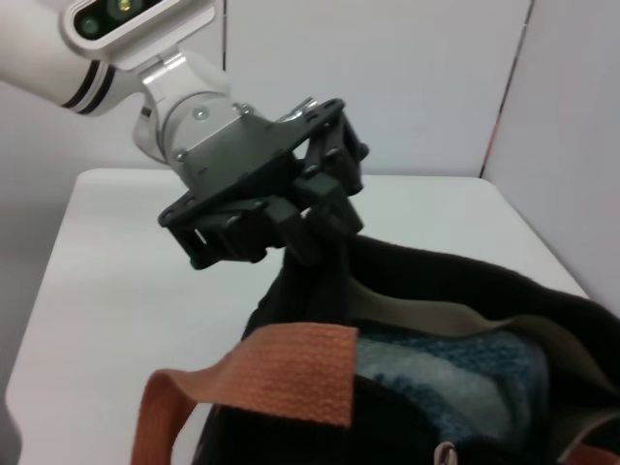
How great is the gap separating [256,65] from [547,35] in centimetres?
36.2

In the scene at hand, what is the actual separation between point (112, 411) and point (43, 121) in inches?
16.95

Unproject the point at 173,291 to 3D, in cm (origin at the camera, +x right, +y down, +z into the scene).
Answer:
(-14.5, 5.8, 59.6)

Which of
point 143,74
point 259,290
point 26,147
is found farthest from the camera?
point 26,147

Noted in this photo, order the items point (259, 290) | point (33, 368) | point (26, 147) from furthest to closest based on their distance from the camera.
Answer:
point (26, 147) → point (259, 290) → point (33, 368)

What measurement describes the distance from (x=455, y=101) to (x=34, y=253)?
2.070 ft

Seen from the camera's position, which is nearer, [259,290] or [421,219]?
[259,290]

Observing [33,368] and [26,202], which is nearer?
[33,368]

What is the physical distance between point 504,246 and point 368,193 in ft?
0.63

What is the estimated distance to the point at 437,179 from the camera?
0.87m

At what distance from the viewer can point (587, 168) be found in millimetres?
679

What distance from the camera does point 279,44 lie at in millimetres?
733

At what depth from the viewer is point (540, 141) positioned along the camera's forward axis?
758mm

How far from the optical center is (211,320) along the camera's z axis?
0.57m

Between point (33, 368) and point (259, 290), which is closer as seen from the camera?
point (33, 368)

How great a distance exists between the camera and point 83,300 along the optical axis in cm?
57.1

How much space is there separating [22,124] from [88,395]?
1.361 feet

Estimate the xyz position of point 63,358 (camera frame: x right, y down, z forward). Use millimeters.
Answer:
(-217, 107, 509)

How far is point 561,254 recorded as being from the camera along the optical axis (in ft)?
2.40

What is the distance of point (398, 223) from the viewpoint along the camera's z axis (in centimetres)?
75.6

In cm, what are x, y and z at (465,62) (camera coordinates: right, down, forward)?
(19.7, -22.7, 78.0)

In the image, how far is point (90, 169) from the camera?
2.575 ft

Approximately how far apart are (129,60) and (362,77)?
48.1cm
